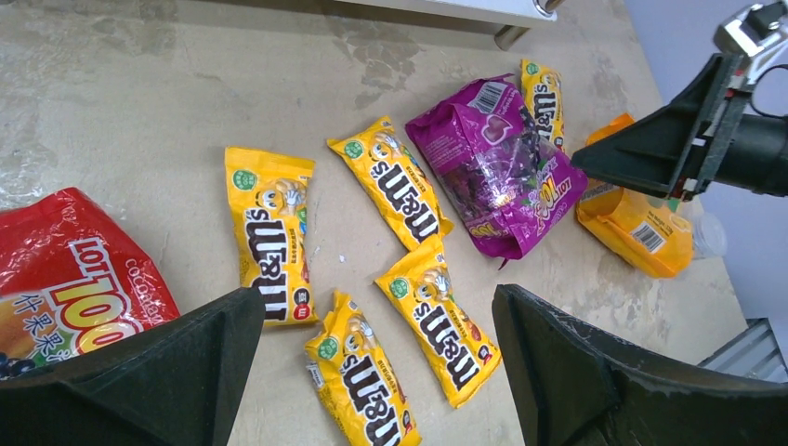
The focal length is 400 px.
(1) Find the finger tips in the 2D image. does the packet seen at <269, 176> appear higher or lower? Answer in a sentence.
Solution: The packet seen at <269, 176> is higher in the 2D image.
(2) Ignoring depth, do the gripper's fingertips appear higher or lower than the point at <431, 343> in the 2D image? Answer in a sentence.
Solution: The gripper's fingertips are higher in the 2D image.
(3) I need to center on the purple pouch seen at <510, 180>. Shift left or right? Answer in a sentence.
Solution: The lateral correction needed for the purple pouch seen at <510, 180> is to the right.
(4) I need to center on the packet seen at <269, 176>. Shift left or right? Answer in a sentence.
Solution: The lateral correction needed for the packet seen at <269, 176> is to the left.
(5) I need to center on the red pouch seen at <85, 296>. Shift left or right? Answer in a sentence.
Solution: The lateral correction needed for the red pouch seen at <85, 296> is to the left.
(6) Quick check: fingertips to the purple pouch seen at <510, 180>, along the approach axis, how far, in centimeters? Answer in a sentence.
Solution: The remaining forward travel before the fingers are even with the purple pouch seen at <510, 180> is 17.8 centimeters.
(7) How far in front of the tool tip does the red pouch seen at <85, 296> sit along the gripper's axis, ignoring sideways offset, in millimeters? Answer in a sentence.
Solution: In the gripper's forward direction, the gap from the tips to the red pouch seen at <85, 296> measures 22 millimeters.
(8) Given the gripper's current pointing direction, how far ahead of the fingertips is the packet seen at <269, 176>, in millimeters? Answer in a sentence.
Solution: In the gripper's forward direction, the gap from the tips to the packet seen at <269, 176> measures 140 millimeters.
